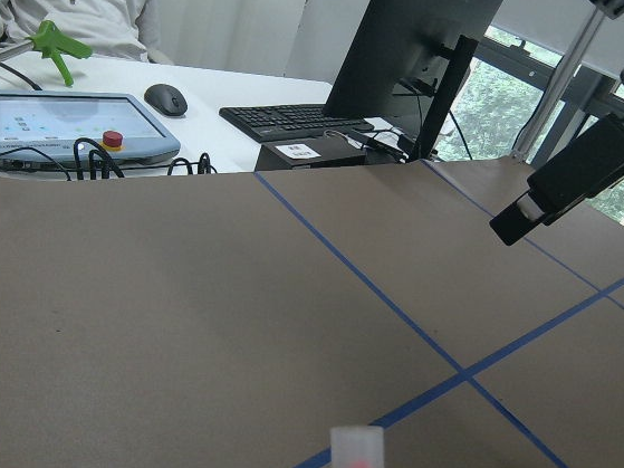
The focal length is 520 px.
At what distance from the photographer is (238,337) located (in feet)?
1.51

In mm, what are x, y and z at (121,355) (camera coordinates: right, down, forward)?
(-148, 94, 405)

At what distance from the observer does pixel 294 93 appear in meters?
1.46

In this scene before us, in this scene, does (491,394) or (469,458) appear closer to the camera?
(469,458)

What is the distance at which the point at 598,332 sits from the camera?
68.3 centimetres

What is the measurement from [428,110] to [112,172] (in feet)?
2.42

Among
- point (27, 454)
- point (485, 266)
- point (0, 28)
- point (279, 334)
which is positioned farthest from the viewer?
point (0, 28)

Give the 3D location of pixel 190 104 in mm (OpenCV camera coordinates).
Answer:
(-270, -288, 1156)

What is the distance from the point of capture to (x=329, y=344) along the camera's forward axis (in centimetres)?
49.3

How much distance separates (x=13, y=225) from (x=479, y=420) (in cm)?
46.7

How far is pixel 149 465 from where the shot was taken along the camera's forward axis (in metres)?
0.34

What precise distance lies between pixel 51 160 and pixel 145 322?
401 mm

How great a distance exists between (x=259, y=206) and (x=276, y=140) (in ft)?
1.63

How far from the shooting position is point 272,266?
568 millimetres

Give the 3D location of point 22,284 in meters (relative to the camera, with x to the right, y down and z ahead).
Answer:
(-0.239, 0.042, 0.433)

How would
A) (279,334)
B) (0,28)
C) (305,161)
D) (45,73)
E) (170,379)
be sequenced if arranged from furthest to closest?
(0,28) > (45,73) > (305,161) > (279,334) > (170,379)

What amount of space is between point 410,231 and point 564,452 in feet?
1.16

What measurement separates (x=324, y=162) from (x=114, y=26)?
100.6 cm

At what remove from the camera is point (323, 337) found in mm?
498

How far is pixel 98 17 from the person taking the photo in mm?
1550

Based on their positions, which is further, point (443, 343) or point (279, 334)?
point (443, 343)

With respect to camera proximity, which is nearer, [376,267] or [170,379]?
[170,379]

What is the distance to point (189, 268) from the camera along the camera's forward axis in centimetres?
51.8
